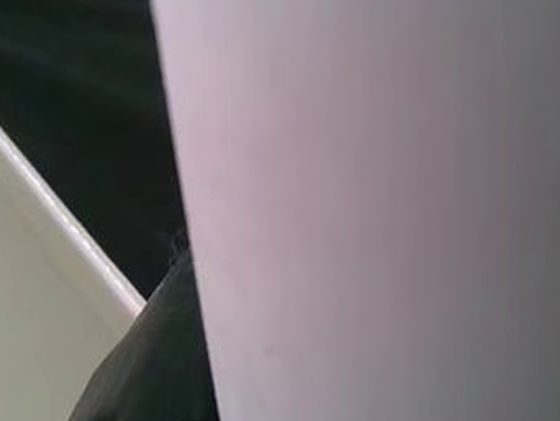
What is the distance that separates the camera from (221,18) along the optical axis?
0.184 ft

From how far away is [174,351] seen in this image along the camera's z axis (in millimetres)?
65

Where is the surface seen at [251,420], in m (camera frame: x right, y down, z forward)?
(-0.002, 0.019, 0.061)

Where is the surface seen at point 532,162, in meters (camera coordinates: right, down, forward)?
(0.018, -0.003, 0.047)

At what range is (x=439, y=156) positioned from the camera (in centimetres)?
4.9

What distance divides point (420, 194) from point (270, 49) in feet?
0.054

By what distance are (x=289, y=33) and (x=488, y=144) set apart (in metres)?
0.017

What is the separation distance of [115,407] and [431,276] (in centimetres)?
3.1

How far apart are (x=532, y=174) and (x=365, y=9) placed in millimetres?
17

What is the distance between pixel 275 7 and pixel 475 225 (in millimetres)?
23

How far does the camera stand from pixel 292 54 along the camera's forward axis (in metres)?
0.051

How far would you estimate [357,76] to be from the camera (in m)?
0.049

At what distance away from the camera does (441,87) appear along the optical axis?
0.047 metres

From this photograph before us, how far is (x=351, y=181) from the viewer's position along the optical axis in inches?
2.06

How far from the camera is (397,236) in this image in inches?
2.07

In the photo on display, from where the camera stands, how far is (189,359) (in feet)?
0.211

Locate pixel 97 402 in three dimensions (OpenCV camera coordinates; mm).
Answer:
(-17, 18, 65)
